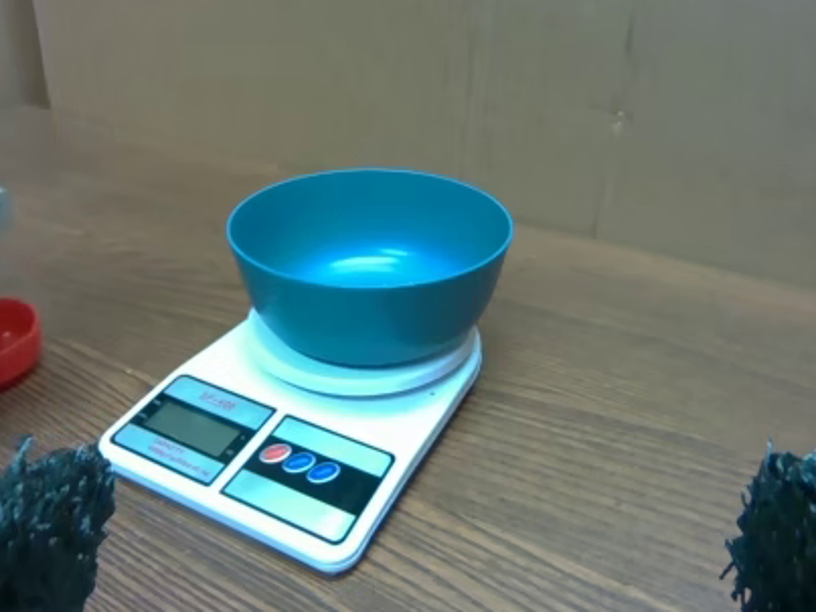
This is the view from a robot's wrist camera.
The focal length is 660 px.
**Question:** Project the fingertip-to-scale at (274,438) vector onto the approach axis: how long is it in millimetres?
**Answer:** 193 mm ahead.

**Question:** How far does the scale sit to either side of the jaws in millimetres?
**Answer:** 83 mm to the left.

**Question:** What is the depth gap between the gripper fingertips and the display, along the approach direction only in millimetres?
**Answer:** That'd be 201 mm.

